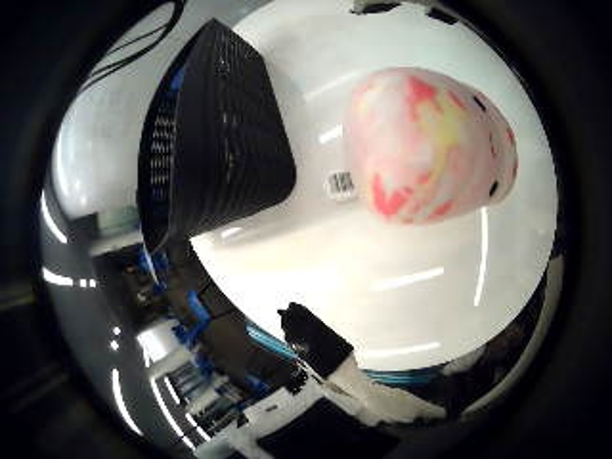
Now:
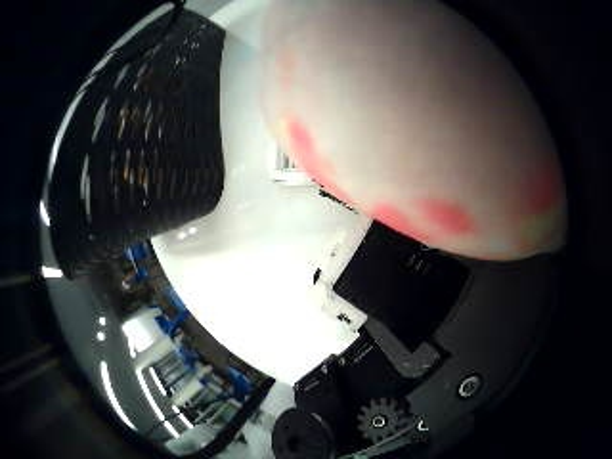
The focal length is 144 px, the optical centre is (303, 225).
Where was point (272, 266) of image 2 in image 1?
[336, 230]
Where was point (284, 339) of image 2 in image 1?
[339, 298]
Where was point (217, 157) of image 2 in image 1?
[291, 159]
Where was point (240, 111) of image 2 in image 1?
[305, 128]
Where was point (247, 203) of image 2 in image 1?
[317, 189]
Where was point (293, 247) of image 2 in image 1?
[353, 213]
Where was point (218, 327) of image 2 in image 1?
[268, 310]
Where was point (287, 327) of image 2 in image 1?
[345, 284]
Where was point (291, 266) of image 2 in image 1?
[351, 227]
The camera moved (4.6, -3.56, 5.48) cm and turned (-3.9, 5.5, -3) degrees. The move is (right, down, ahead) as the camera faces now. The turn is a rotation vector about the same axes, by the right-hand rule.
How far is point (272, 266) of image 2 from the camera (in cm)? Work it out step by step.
Match in image 1: (336, 230)
Lens distortion: small
Corrected for the turn = (336, 230) rotated by (3.9, -5.5, 3) degrees = (322, 222)
Disparity in x = 322 - 272 = 50 px
Pixels from centre = 322 - 303 = 19 px
Depth = (focal length × move right - pixels from centre × move ahead) / disparity = (144 × 4.6 - 19 × 5.48) / 50 = (662.4 - 104.12) / 50 = 558.28 / 50 = 11.2 cm
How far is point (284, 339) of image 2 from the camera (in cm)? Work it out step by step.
Match in image 1: (339, 298)
Lens distortion: too large to triangulate
Estimated depth ≈ 12.7 cm
